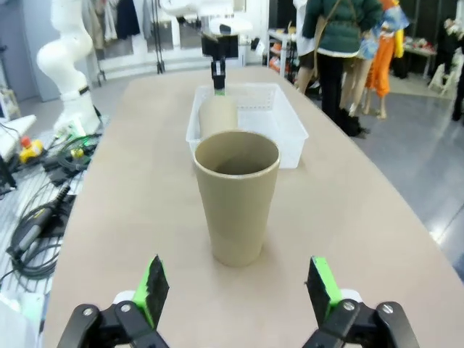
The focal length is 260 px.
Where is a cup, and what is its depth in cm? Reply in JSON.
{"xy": [237, 162], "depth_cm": 30.0}
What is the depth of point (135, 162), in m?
0.514
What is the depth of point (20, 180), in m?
0.701
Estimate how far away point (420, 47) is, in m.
3.687
